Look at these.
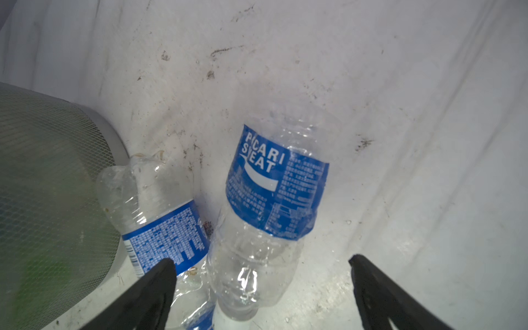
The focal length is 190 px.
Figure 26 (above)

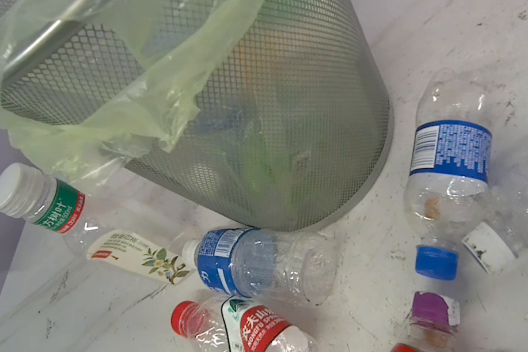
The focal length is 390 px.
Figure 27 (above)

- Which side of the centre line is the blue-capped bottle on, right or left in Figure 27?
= right
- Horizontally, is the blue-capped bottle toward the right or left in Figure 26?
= left
